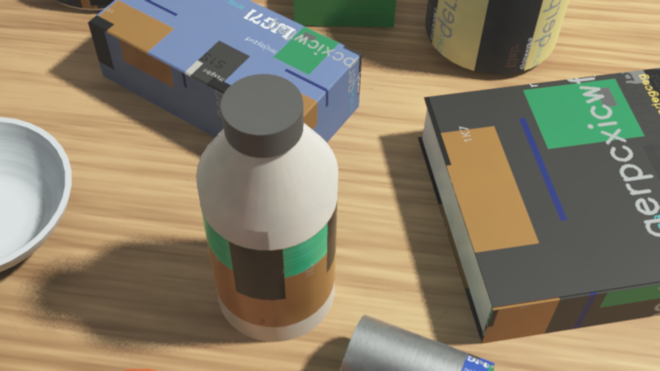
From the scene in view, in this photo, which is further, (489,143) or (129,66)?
(129,66)

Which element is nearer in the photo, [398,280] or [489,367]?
[489,367]

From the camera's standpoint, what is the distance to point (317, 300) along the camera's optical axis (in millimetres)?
389

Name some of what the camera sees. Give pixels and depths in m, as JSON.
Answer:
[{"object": "box", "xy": [219, 52], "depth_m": 0.456}, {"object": "bottle", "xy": [269, 211], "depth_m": 0.326}]

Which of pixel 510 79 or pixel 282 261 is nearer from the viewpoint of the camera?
pixel 282 261

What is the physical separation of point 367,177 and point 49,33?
0.220 m

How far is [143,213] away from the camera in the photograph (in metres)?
0.447

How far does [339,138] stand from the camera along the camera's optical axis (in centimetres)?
47.9

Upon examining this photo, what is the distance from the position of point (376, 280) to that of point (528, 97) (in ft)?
0.417

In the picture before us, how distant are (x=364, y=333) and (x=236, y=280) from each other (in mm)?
60

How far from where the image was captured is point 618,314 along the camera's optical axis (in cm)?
40.5

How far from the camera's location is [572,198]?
414 mm

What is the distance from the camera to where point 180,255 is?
43.1 centimetres

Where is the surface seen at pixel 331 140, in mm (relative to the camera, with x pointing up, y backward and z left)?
(25, -478, -1)

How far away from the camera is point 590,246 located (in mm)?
397

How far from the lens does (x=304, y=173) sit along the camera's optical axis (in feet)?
1.071

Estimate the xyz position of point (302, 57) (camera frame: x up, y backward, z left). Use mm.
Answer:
(68, -455, 15)

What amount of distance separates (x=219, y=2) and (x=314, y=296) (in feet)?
0.616
